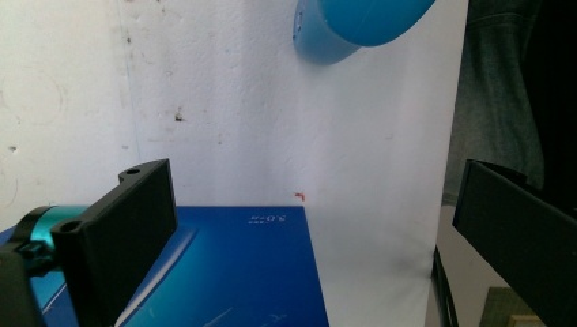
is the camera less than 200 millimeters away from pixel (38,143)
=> No
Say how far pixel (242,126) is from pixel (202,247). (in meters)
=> Roughly 0.113 meters in a straight line.
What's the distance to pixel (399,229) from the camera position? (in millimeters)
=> It's about 305 millimeters away.
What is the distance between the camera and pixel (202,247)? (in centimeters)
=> Roughly 21.5 centimeters from the viewpoint.
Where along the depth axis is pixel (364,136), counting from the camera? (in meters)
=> Close to 0.279 meters.
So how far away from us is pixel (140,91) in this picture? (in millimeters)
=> Around 260 millimeters.
